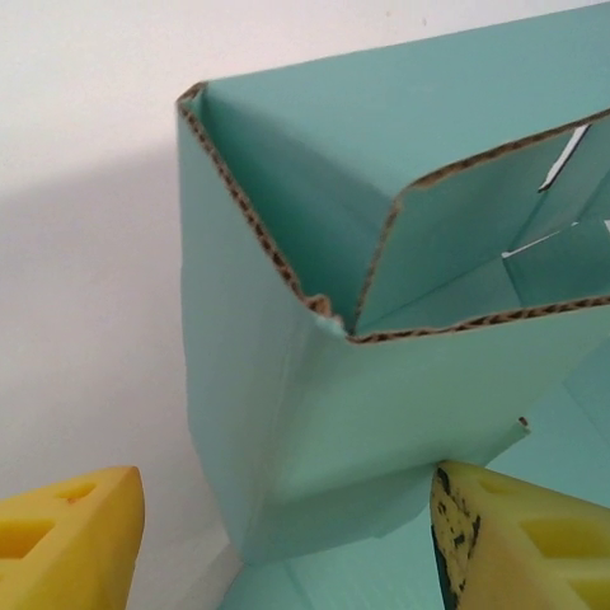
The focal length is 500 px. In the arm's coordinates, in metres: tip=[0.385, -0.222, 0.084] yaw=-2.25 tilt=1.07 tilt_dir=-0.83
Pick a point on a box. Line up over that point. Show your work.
Box: pixel (386, 421)
Going straight down, the gripper lands at: (290, 489)
Gap right in the picture ≈ 0.008 m
Gap up in the picture ≈ 0.005 m
Picture right, in the arm's axes = (cos(yaw), sin(yaw)) = (cos(-2.25), sin(-2.25)) = (-0.628, -0.778)
Picture up, in the arm's axes = (-sin(yaw), cos(yaw)) = (0.778, -0.628)
Move = gap right × picture right + gap up × picture up = 0.008 × (-0.628, -0.778) + 0.005 × (0.778, -0.628) = (-0.001, -0.009) m
Target = tip + move = (0.385, -0.222) + (-0.001, -0.009) = (0.384, -0.231) m
Distance to move = √((-0.001)² + (-0.009)²) = 0.009 m
Already lined up (within 0.02 m)? 0.009 < 0.02, so yes
